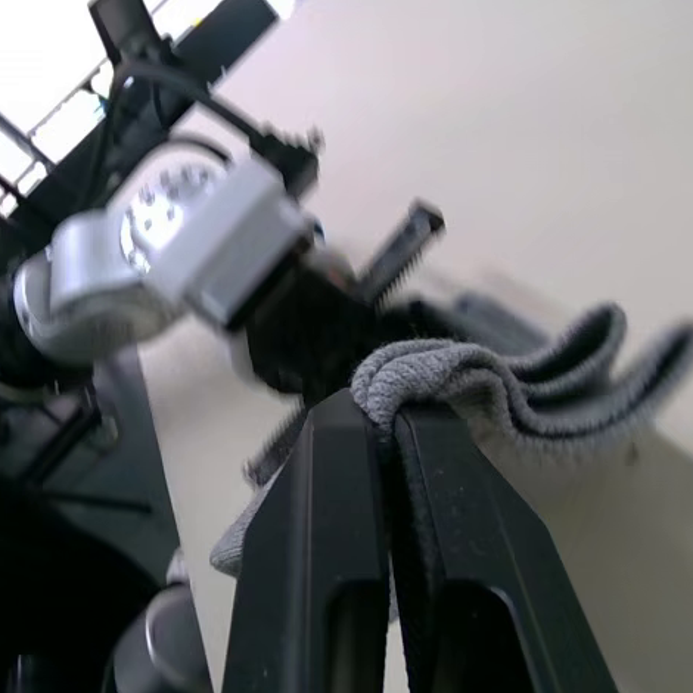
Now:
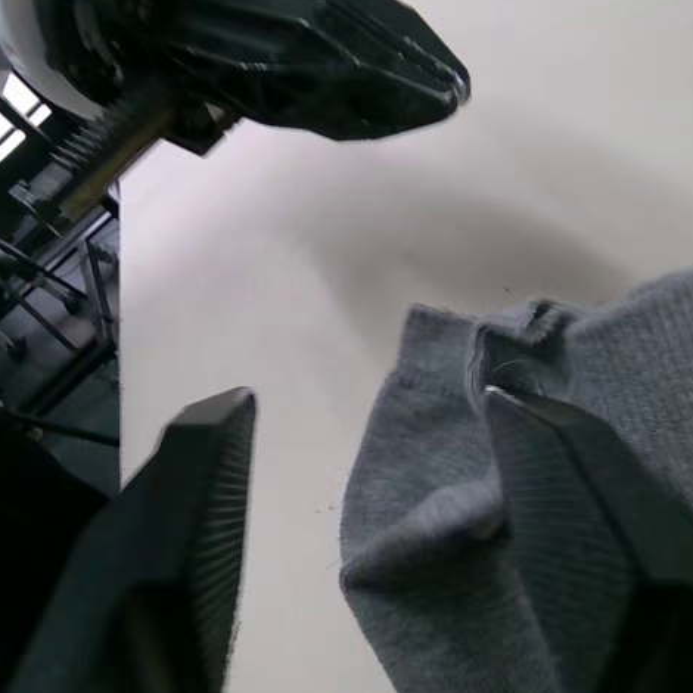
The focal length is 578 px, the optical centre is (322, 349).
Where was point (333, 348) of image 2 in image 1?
hidden
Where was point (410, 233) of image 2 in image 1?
[339, 228]
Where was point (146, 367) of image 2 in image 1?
[163, 356]
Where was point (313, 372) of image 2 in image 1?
hidden
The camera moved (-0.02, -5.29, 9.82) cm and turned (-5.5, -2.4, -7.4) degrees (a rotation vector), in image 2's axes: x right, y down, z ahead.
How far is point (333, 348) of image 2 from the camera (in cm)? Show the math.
In image 1: hidden, so can't triangulate
Depth ≈ 21.3 cm
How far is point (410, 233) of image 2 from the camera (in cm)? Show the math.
In image 1: (339, 228)
Lens distortion: small
With the camera's turn undone = (339, 228) rotated by (5.5, 2.4, 7.4) degrees = (383, 173)
Shift in y = 173 − 233 = -60 px
Pixels from centre = 173 − 349 = -176 px
Depth = (focal length × move down − pixels from centre × move ahead) ÷ shift = (578 × (-5.29) − (-176) × 9.82) ÷ (-60) = (-3057.62 − (-1728.32)) ÷ (-60) = -1329.3 ÷ (-60) = 22.2 cm
